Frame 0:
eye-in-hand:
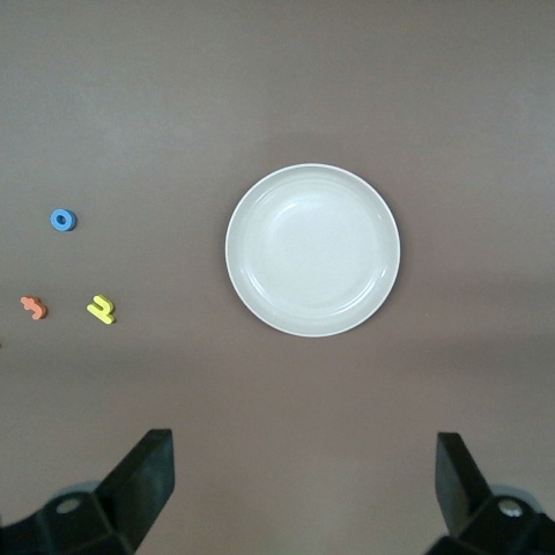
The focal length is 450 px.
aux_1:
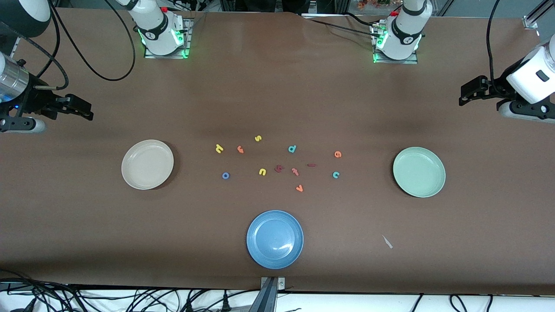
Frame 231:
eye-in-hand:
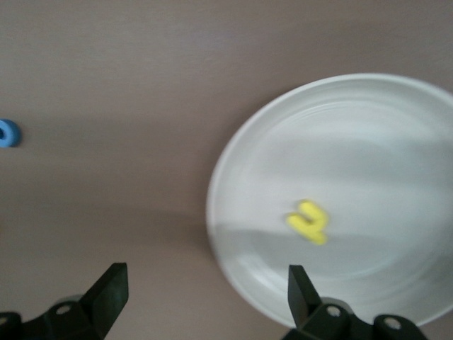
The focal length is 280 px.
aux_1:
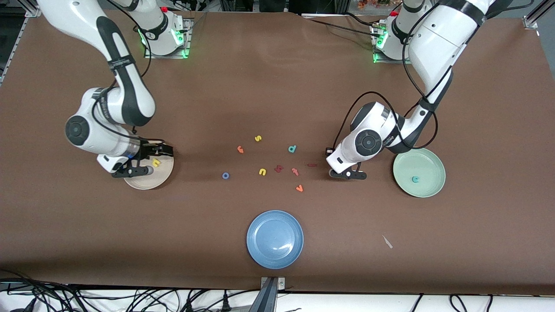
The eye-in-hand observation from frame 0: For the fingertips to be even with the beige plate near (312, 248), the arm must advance 14.7 inches.
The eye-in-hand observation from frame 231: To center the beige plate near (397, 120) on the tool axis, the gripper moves 4.9 inches to the right and 3.6 inches up.
